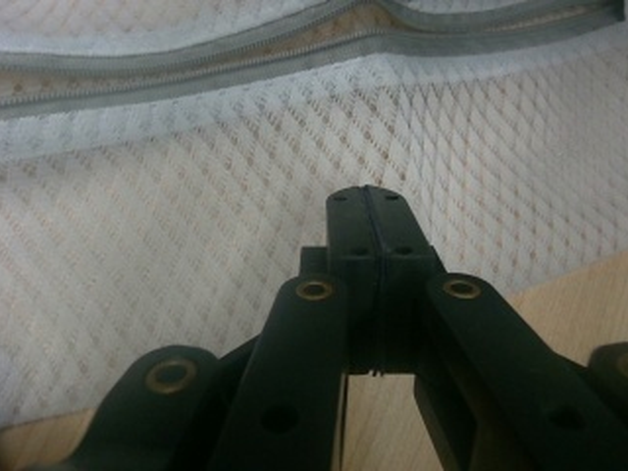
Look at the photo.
If I'm looking through this camera, how far away is pixel (489, 275)?
13.1 cm

What's the distance to pixel (59, 199) from the camera position?
11.7 cm

What is the range offset of pixel (611, 126) behind pixel (156, 171)?
2.6 cm

What distance is there between pixel (489, 275) and pixel (59, 199)?
12.6 cm

